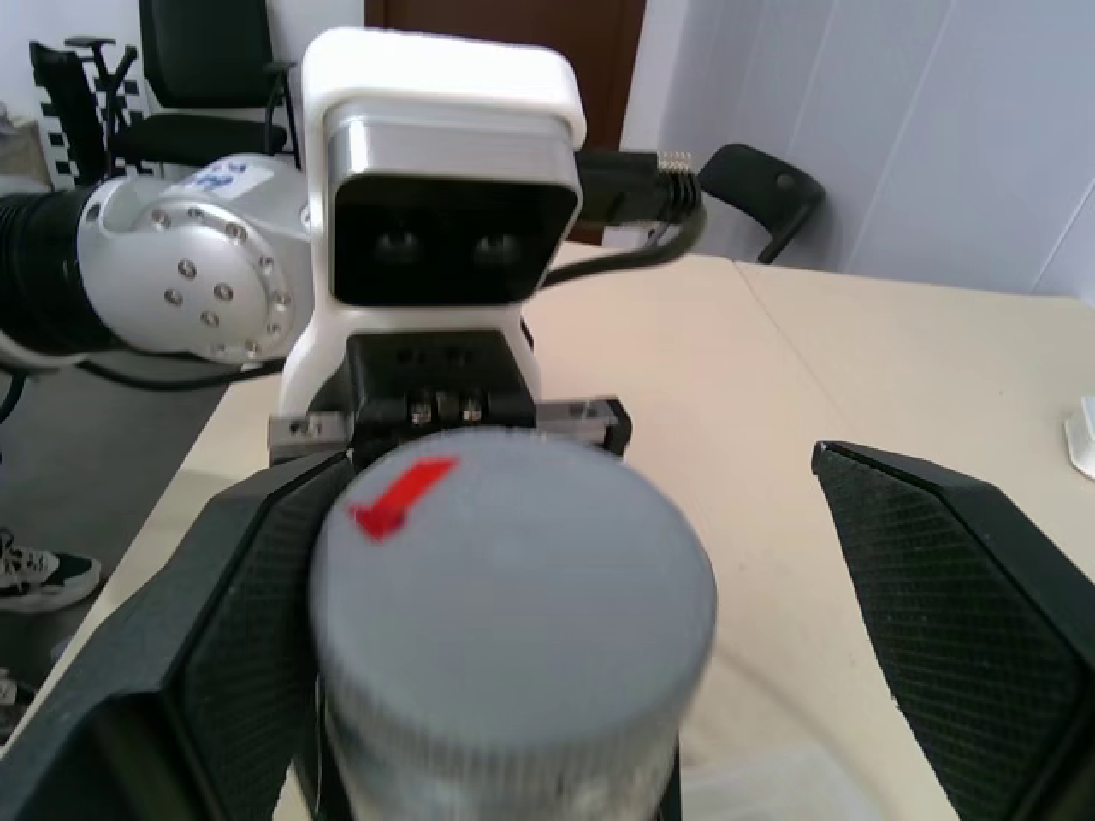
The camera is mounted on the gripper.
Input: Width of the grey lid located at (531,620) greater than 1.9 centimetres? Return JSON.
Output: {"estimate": true}
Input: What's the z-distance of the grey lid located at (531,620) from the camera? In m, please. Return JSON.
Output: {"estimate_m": 0.070}
